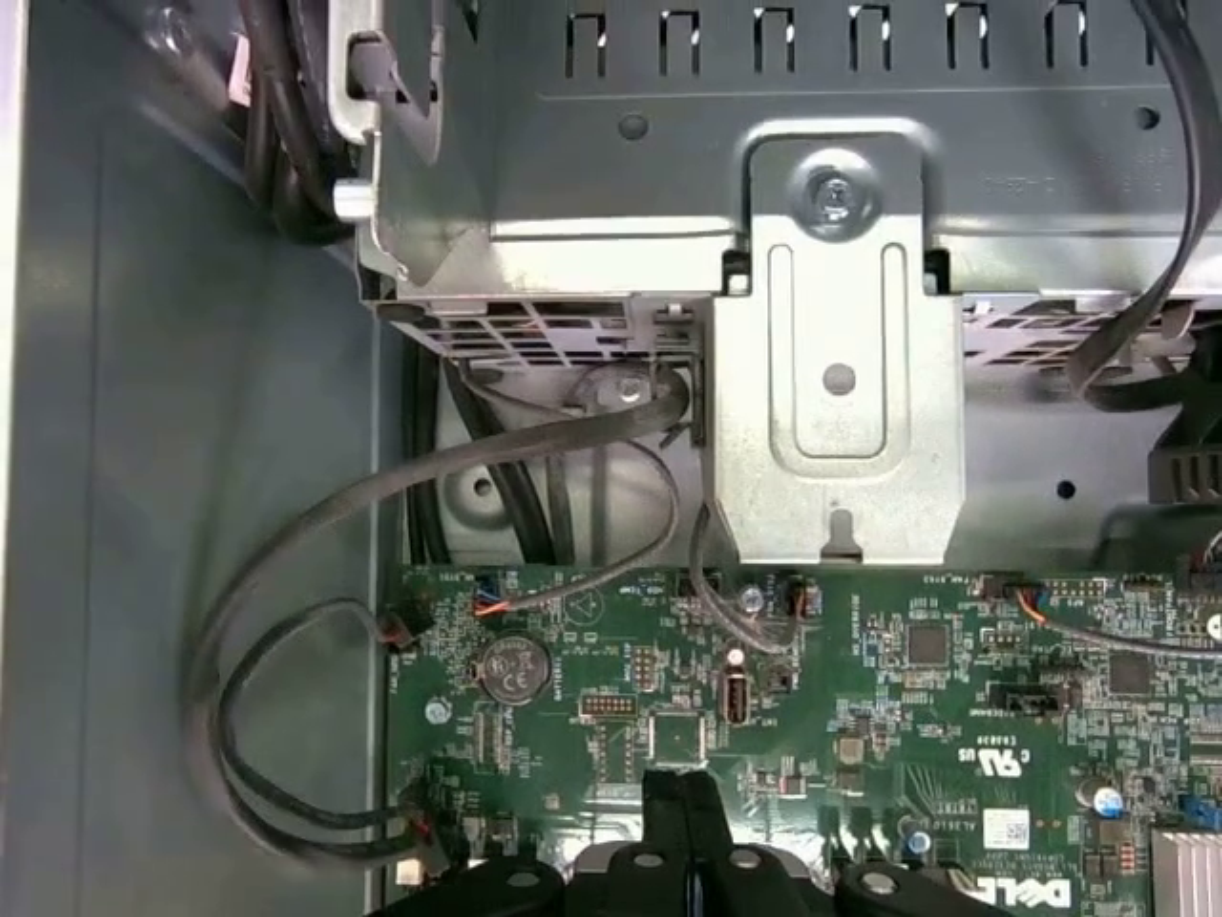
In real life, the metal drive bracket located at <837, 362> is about 81 millimeters long.
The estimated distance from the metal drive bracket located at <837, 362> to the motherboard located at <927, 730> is 134 millimeters.
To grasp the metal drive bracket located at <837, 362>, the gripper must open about 48 millimeters.
